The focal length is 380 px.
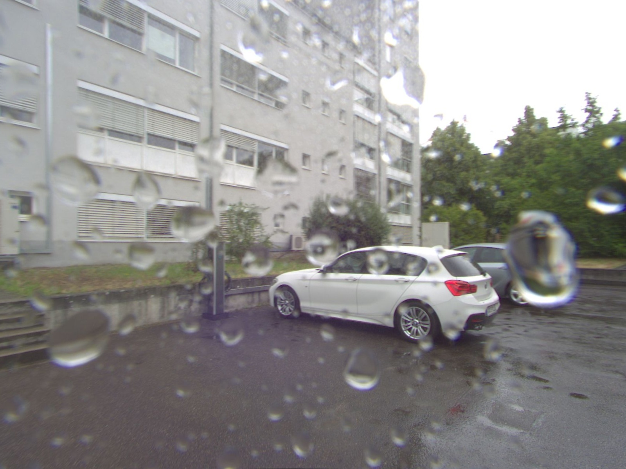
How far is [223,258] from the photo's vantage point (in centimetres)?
739

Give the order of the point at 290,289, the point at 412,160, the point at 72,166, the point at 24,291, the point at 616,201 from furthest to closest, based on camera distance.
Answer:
the point at 412,160 > the point at 616,201 > the point at 72,166 > the point at 290,289 > the point at 24,291

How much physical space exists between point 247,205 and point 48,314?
861cm

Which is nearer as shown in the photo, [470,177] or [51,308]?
[51,308]

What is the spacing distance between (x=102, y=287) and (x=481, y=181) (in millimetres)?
36156

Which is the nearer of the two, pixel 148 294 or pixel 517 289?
pixel 148 294

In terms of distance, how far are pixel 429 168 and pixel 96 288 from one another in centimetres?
3776

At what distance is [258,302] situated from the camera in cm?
884

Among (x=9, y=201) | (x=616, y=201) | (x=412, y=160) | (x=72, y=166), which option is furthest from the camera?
(x=412, y=160)

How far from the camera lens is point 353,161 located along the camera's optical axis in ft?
75.6

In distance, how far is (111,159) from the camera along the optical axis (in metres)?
11.6

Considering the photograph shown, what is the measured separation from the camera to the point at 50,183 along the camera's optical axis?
1011cm

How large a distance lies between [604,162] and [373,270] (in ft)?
63.9

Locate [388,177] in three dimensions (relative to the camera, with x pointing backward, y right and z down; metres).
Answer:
(-26.68, 5.12, -3.74)

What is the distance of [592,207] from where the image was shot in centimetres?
2026

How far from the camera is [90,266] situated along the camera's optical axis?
1017 cm

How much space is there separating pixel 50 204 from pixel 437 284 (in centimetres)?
1002

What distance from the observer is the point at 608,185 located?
19.8 metres

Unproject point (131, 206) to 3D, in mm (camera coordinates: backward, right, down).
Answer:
(-12062, -5856, -869)

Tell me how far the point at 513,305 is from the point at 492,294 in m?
4.04

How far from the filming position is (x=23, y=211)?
9759 millimetres

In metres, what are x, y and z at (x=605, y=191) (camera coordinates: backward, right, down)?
(-21.95, 15.88, -2.25)

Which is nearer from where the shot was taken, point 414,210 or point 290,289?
point 290,289
